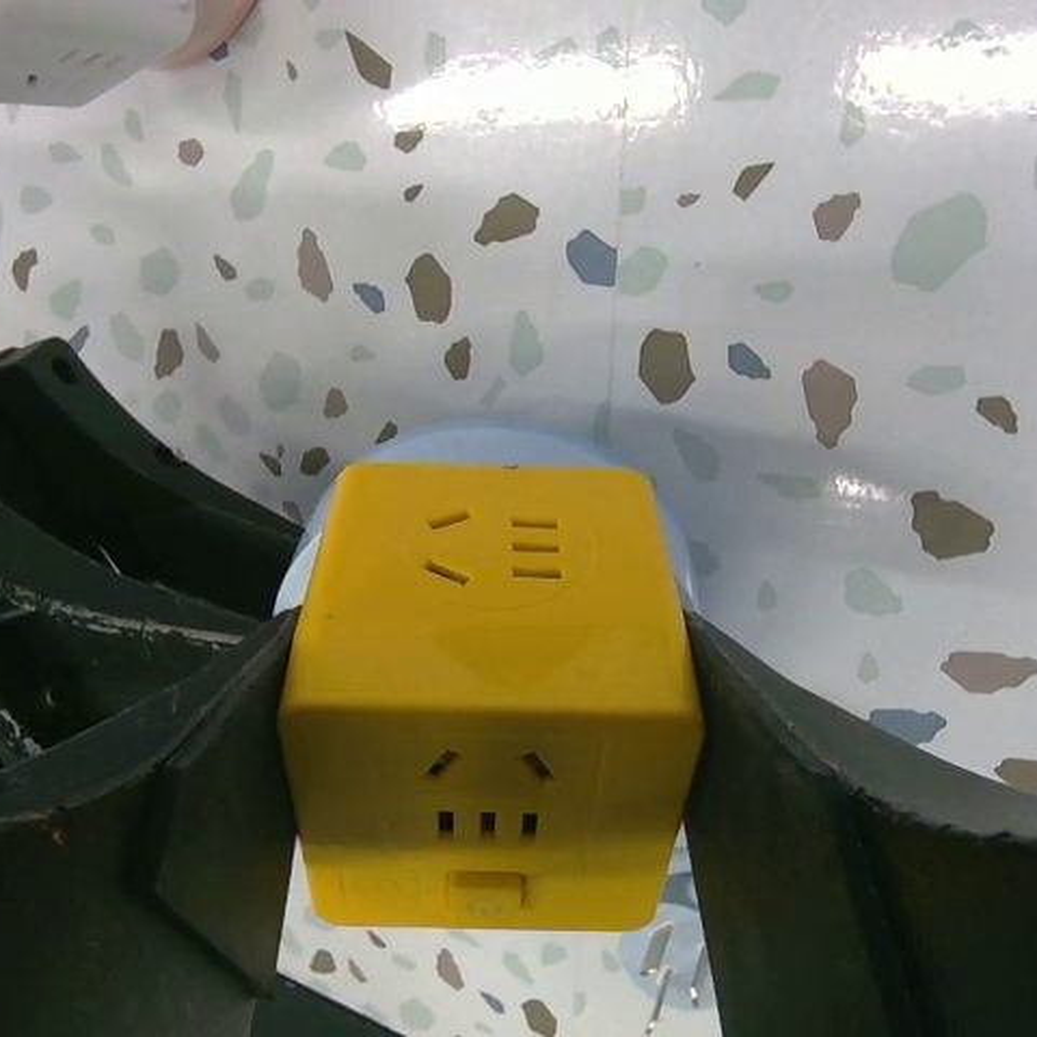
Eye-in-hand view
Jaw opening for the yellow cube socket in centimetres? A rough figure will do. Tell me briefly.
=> 6 centimeters or so.
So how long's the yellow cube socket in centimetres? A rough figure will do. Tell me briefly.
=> Estimated 8 centimeters.
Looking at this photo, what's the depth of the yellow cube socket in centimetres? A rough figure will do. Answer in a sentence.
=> The camera is 11 centimeters from the yellow cube socket.
